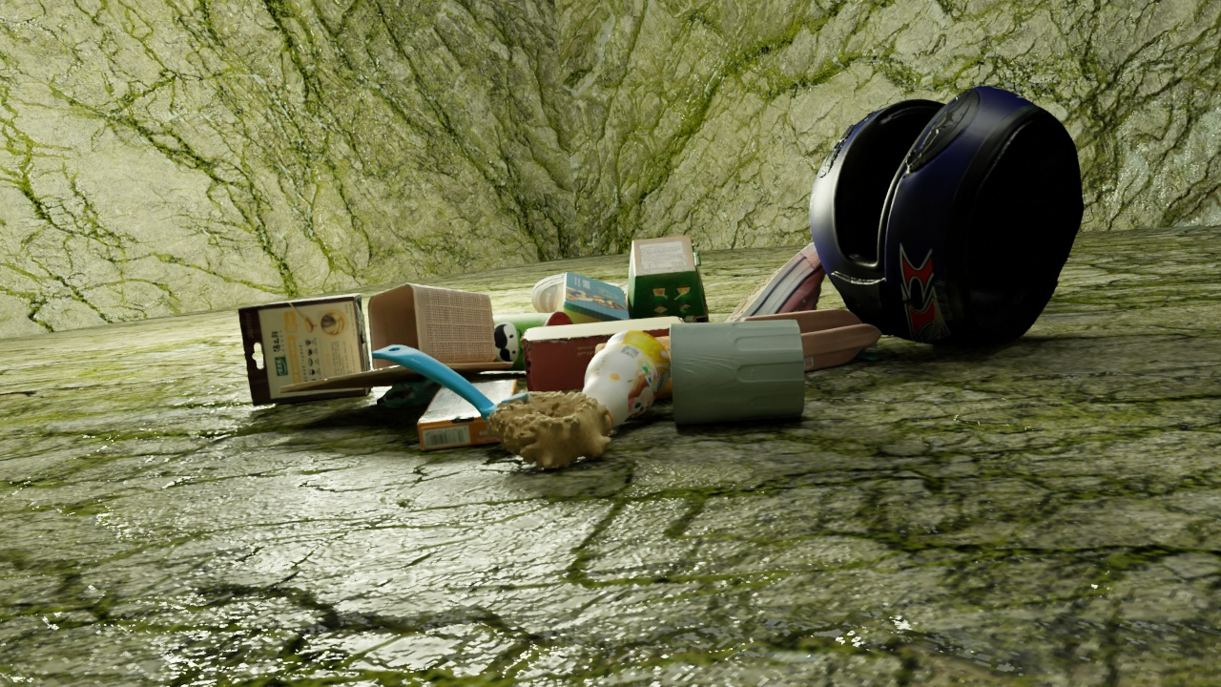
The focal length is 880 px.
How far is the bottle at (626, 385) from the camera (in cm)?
73.3
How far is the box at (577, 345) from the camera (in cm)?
89.4
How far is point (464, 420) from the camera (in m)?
0.773
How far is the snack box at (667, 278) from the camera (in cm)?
115.9
